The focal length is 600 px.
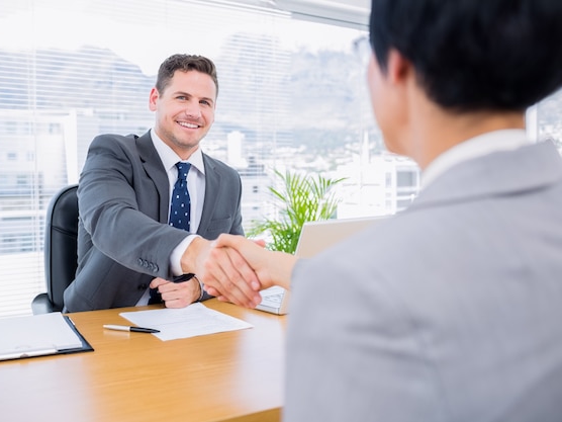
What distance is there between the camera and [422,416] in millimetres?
496

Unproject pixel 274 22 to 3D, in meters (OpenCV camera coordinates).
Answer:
(-0.05, -1.43, 4.56)

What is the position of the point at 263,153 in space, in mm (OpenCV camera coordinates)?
(-135, -440, 4584)

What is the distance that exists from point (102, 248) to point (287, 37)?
3.18 m

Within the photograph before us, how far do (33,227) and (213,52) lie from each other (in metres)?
1.72

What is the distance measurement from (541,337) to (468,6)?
304 millimetres

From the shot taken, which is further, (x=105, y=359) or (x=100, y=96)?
(x=100, y=96)

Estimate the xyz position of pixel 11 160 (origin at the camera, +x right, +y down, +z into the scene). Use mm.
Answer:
(-1635, -307, 3624)

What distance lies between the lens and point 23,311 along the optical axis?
3.71 metres

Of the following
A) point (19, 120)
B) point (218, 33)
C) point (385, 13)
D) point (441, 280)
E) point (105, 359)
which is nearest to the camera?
point (441, 280)

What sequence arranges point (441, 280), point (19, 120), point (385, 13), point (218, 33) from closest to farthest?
point (441, 280)
point (385, 13)
point (19, 120)
point (218, 33)

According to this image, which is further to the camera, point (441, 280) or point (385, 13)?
point (385, 13)

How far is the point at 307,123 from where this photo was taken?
4812 millimetres

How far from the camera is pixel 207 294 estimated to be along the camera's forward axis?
219 cm

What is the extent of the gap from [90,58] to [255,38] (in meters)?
1.26

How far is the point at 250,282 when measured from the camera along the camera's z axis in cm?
163

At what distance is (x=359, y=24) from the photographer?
16.7ft

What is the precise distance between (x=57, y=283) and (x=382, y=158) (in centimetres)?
341

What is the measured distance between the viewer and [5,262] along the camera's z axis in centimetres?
365

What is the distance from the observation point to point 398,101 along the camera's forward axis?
0.68m

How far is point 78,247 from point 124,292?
30 centimetres

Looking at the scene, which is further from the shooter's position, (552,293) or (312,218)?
(312,218)

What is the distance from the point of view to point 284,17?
4610mm
